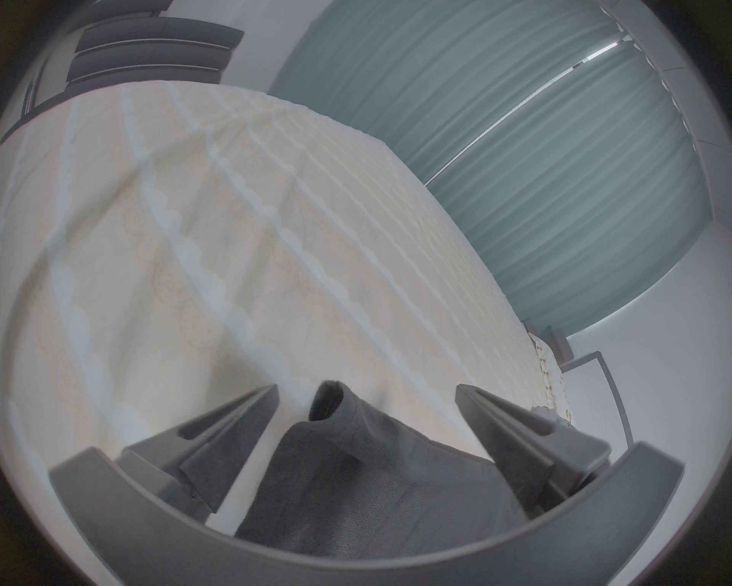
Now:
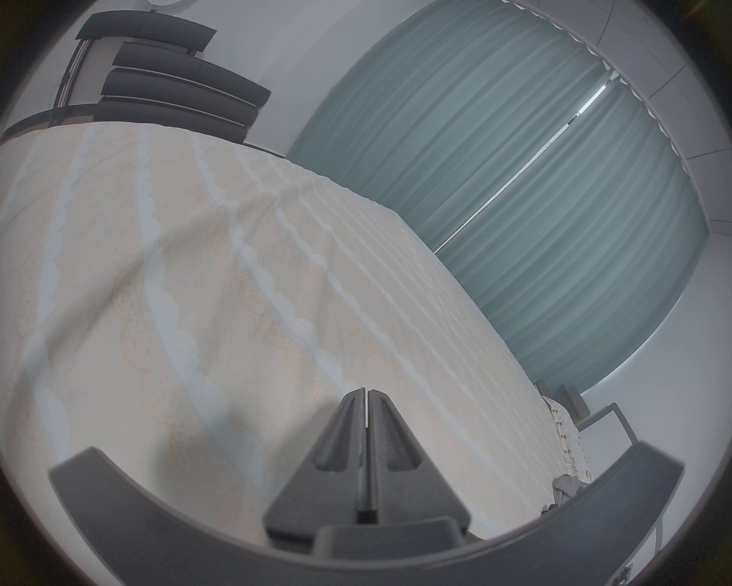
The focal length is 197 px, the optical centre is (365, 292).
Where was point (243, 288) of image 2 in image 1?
[219, 183]
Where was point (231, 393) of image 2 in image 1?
[205, 247]
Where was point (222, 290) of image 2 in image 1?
[202, 185]
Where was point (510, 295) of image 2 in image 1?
[502, 230]
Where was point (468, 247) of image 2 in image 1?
[461, 179]
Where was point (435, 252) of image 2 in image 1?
[425, 182]
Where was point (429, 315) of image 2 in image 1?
[403, 227]
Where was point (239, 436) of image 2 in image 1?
[208, 275]
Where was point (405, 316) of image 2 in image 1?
[375, 220]
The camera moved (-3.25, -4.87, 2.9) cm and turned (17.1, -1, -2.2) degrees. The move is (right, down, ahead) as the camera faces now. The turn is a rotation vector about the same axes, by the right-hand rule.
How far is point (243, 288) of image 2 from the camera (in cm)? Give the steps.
Match in image 1: (219, 183)
Lens distortion: too large to triangulate
Depth by eye ≈ 11.9 cm
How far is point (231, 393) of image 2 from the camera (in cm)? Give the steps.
Match in image 1: (205, 247)
Lens distortion: too large to triangulate
Depth by eye ≈ 7.7 cm
